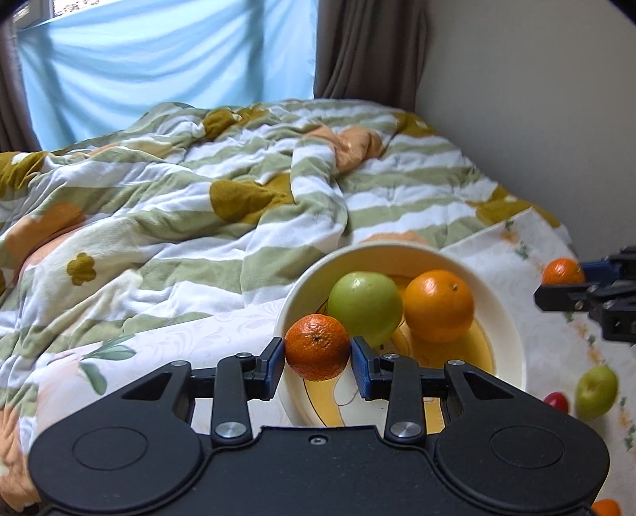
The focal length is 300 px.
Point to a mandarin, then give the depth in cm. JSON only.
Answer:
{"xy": [317, 346], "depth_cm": 13.5}

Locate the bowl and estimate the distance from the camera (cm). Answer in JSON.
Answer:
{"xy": [302, 286], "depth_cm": 21.3}

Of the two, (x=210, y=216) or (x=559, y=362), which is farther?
(x=210, y=216)

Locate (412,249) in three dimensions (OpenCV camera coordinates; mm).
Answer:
(80, -24, 245)

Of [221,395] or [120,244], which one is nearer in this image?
[221,395]

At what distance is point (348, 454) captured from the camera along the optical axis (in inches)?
2.14

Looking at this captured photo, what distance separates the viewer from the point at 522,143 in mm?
694

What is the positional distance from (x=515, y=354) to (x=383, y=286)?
0.411 ft

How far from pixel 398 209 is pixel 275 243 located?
296mm

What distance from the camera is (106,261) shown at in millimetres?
444

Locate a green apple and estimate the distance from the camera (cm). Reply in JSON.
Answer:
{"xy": [366, 308], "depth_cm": 18.8}

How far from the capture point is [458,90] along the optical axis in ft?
2.770

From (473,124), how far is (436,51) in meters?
0.351

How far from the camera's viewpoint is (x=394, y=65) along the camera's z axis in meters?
1.013

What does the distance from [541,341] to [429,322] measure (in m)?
0.154

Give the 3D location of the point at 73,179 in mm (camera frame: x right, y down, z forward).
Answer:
(-553, -223, 470)

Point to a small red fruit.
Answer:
(557,401)

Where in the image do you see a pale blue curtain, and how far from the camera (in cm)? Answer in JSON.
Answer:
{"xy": [159, 72], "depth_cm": 84.8}

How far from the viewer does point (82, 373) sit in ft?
0.596

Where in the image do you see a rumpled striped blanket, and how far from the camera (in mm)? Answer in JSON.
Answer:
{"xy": [199, 206], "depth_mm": 517}

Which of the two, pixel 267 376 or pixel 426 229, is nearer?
pixel 267 376

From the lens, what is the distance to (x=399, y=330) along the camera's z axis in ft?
0.742

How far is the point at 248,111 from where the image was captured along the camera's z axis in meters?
0.859
